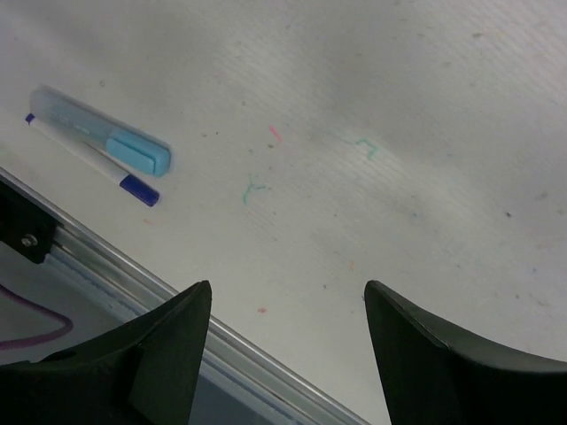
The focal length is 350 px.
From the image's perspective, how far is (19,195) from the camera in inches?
13.29

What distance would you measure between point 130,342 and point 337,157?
17.8cm

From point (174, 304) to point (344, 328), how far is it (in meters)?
0.22

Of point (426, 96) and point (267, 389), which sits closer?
point (426, 96)

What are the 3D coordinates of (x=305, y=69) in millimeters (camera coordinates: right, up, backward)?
(9, 90, -210)

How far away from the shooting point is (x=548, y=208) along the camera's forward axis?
20.8 cm

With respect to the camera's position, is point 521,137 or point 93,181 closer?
point 521,137

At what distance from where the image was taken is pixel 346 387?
342 mm

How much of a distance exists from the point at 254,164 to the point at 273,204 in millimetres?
33

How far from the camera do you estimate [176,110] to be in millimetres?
248

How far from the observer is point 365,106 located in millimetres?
210

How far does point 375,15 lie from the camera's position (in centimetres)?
18.6

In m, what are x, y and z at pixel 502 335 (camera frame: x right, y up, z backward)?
(0.160, -0.088, -0.259)

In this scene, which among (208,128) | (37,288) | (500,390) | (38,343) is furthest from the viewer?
(38,343)

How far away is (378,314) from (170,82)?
0.674ft

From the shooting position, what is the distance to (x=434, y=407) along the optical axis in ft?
0.29

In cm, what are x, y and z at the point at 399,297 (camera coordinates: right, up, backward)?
(3.9, -2.9, -12.5)

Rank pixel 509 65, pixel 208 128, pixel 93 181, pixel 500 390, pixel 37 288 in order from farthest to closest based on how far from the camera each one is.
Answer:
1. pixel 37 288
2. pixel 93 181
3. pixel 208 128
4. pixel 509 65
5. pixel 500 390

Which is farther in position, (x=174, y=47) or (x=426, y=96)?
(x=174, y=47)

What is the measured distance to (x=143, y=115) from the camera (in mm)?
258

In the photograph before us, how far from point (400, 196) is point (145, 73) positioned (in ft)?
0.64

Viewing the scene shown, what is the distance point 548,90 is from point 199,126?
0.21 m

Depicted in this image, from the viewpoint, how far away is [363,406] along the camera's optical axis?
0.35 m
